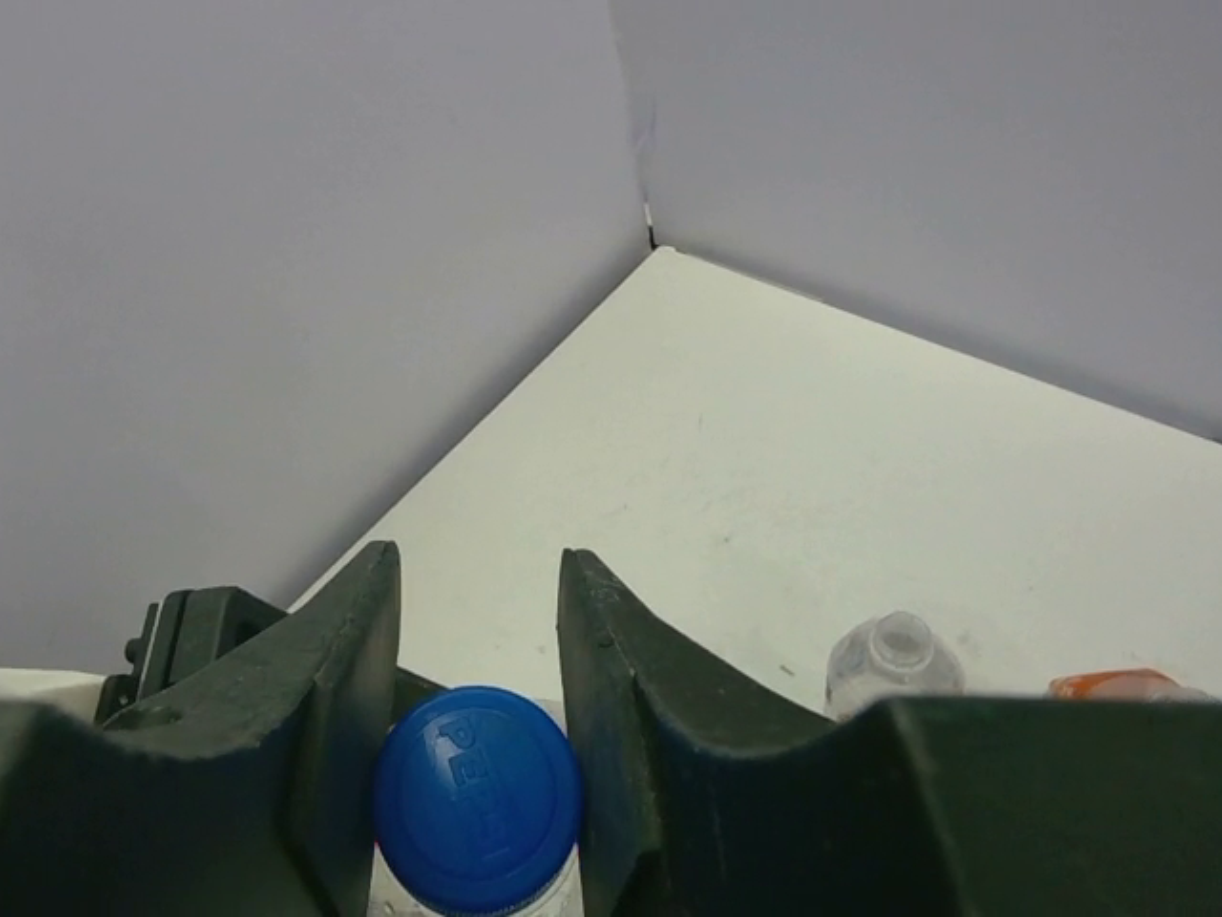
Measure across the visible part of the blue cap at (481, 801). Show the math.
Real size ≈ 2.6 cm
Edge pixels: (375, 801), (581, 801)
Size in pixels = 581 − 375 = 206 px
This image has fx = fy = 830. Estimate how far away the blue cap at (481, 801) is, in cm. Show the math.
Distance = focal length × real size / size in pixels = 830 × 2.6 / 206 = 10.5 cm
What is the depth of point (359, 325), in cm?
71.4
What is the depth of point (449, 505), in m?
0.812
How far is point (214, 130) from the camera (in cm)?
55.3
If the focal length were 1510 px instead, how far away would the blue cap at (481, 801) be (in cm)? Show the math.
Distance = focal length × real size / size in pixels = 1510 × 2.6 / 206 = 19.1 cm
